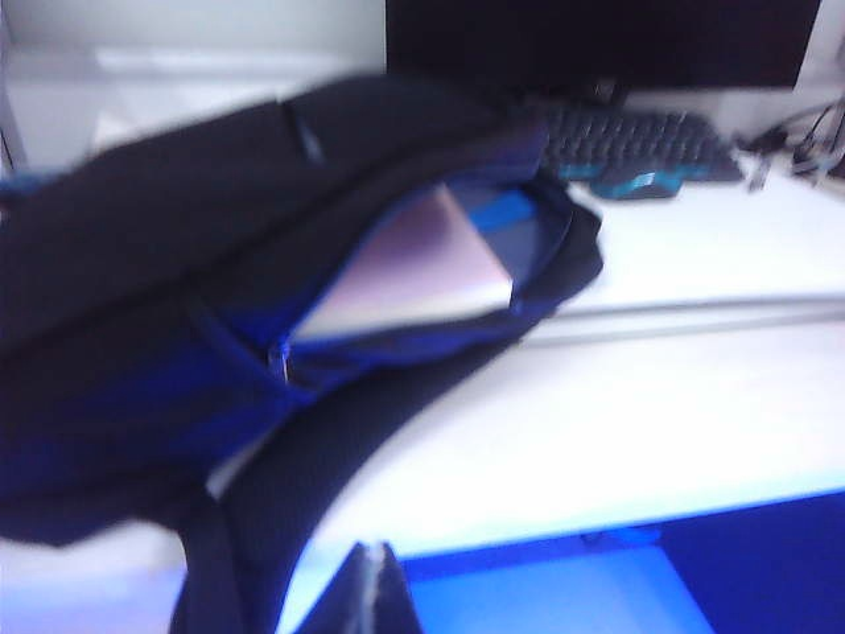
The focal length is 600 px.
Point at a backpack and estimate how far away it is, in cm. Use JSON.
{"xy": [165, 267], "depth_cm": 31.9}
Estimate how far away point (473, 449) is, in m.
0.39
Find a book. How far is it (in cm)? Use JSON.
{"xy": [427, 270], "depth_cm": 40.1}
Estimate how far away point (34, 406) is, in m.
0.29
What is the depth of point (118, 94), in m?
0.73
